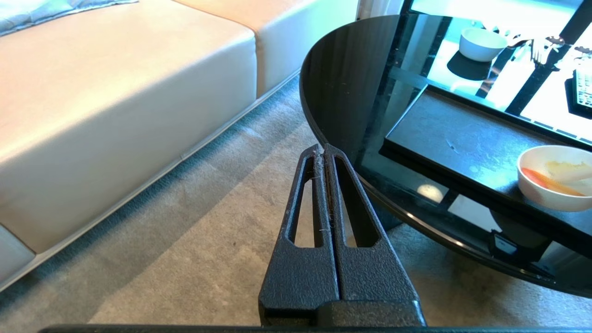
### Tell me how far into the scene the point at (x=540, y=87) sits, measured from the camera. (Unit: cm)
75.1 centimeters

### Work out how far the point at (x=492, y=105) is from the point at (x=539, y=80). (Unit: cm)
21.9 centimeters

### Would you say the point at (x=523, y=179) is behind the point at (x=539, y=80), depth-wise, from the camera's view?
Nope

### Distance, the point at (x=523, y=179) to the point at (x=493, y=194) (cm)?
4.7 centimeters

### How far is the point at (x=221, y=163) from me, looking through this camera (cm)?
110.6 centimeters

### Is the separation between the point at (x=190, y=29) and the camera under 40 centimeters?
Nope

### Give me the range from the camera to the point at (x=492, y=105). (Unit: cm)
68.2 centimeters

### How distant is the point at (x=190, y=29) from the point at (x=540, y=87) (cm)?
95.3 centimeters

